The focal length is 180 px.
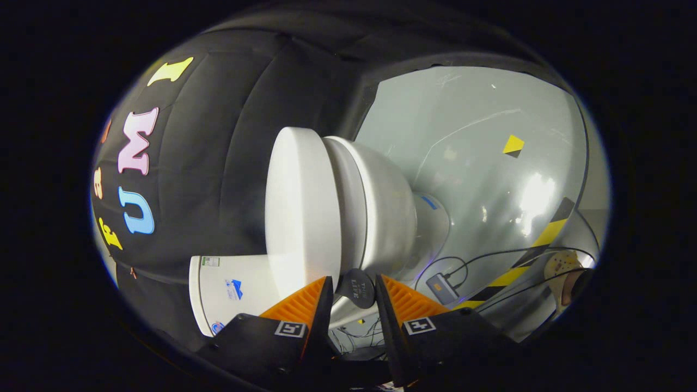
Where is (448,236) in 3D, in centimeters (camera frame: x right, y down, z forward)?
(24.8, 9.8, 41.2)

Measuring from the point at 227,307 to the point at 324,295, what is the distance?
0.415m

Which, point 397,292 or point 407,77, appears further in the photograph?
point 407,77

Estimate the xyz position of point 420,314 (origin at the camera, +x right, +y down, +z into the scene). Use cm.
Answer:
(3.8, 7.3, 7.8)

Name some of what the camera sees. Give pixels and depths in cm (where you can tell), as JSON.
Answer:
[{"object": "white toilet", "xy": [380, 212]}, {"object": "glossy grey floor", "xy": [478, 136], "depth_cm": 34.8}, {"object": "white tank", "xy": [234, 288], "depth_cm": 34.8}]

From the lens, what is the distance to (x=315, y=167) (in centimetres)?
15.8

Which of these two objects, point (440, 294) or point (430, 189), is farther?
point (430, 189)

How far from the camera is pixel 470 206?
37.2 centimetres

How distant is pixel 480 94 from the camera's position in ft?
1.029

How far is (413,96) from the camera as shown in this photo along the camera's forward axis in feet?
1.742

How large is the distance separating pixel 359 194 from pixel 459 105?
1.625 ft

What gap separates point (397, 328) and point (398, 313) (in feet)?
0.049

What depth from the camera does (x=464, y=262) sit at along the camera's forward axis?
0.361 meters

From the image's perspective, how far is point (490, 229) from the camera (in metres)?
0.321

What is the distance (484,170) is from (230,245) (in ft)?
3.899

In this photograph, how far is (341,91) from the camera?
0.685 meters

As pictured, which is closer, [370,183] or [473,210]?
[370,183]

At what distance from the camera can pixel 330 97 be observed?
681 mm
